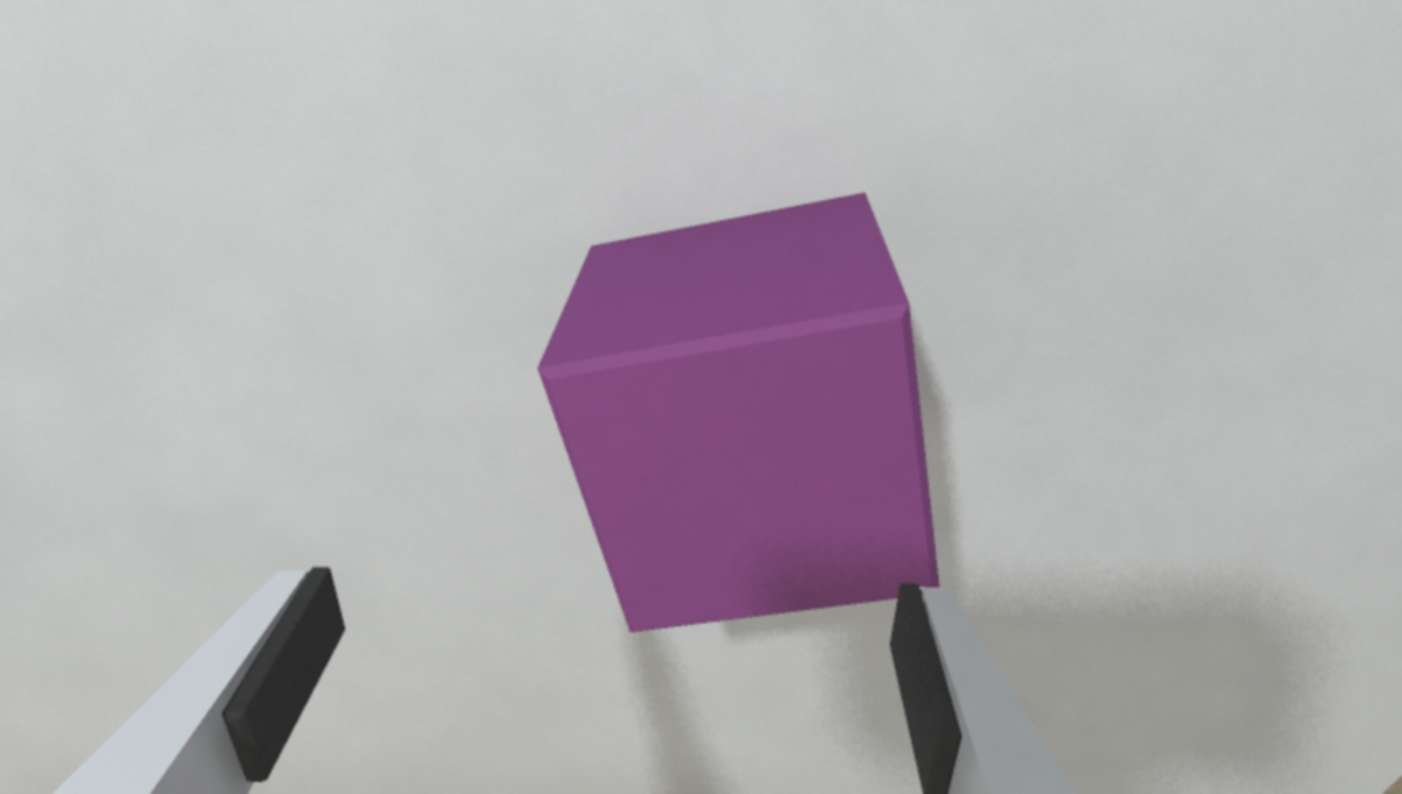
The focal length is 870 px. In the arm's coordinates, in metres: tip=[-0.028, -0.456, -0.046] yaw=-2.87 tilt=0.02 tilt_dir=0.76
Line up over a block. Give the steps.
Block: at (746, 416)
Where the gripper would land: (644, 447)
Gap right in the picture ≈ 0.014 m
Gap up in the picture ≈ 0.005 m
Picture right, in the arm's axes = (cos(yaw), sin(yaw)) = (cos(-2.87), sin(-2.87)) = (-0.963, -0.268)
Picture up, in the arm's axes = (-sin(yaw), cos(yaw)) = (0.268, -0.963)
Move = gap right × picture right + gap up × picture up = 0.014 × (-0.963, -0.268) + 0.005 × (0.268, -0.963) = (-0.012, -0.009) m
New position = tip + move = (-0.028, -0.456) + (-0.012, -0.009) = (-0.040, -0.465) m
Length of the move = √((-0.012)² + (-0.009)²) = 0.015 m
Already lined up (within 0.02 m)? 0.015 < 0.02, so yes
